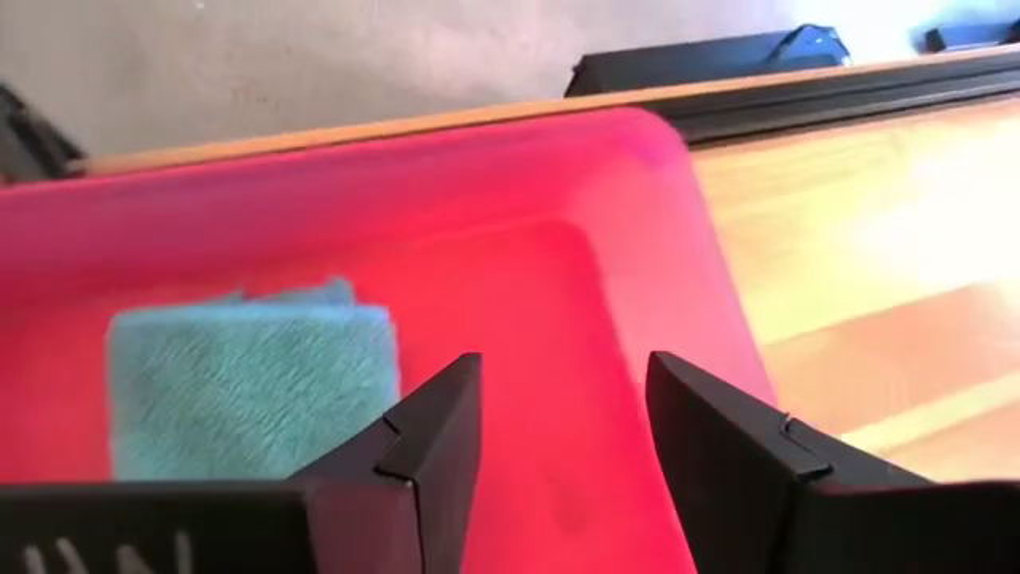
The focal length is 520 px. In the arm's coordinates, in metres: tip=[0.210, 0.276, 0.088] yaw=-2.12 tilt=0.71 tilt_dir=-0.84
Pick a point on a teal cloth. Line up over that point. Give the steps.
Teal cloth: pixel (257, 380)
Spot straight below the gripper: (484, 420)
Offset right in the picture ≈ -0.077 m
Offset up in the picture ≈ 0.009 m
Picture right, in the arm's axes = (cos(yaw), sin(yaw)) = (cos(-2.12), sin(-2.12)) = (-0.522, -0.853)
Picture up, in the arm's axes = (-sin(yaw), cos(yaw)) = (0.853, -0.522)
Move = offset right · picture right + offset up · picture up = -0.077 · (-0.522, -0.853) + 0.009 · (0.853, -0.522) = (0.048, 0.061) m
New position = tip + move = (0.210, 0.276) + (0.048, 0.061) = (0.258, 0.337) m
Length of the move = √(0.048² + 0.061²) = 0.078 m
Already lined up (within 0.02 m)? 0.078 ≥ 0.02, so no
